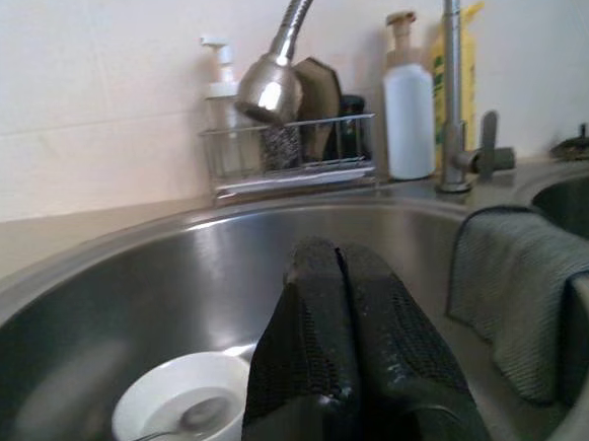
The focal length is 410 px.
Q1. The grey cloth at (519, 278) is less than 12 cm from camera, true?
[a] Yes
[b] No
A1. b

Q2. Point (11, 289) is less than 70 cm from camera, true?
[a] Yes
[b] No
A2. a

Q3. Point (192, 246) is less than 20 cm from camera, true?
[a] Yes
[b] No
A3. b

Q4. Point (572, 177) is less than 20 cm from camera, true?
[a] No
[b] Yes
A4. a

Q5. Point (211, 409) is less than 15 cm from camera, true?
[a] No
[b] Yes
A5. a

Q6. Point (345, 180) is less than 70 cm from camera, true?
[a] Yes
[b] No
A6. a

